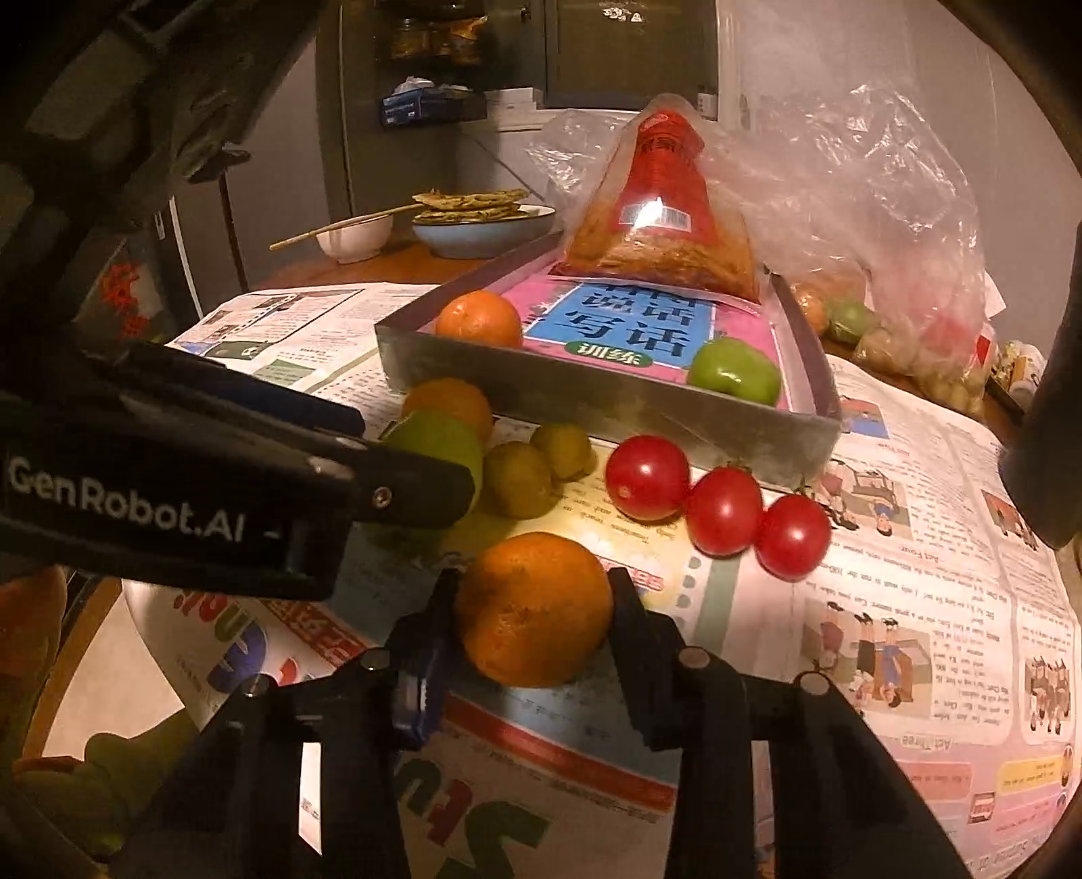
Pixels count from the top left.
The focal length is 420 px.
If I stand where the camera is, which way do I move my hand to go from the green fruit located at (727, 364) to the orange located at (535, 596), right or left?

left

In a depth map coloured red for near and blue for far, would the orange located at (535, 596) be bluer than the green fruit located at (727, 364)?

no

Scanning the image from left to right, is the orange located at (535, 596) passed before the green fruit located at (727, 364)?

yes

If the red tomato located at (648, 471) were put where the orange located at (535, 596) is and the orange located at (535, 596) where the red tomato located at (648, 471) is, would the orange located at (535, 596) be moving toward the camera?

no

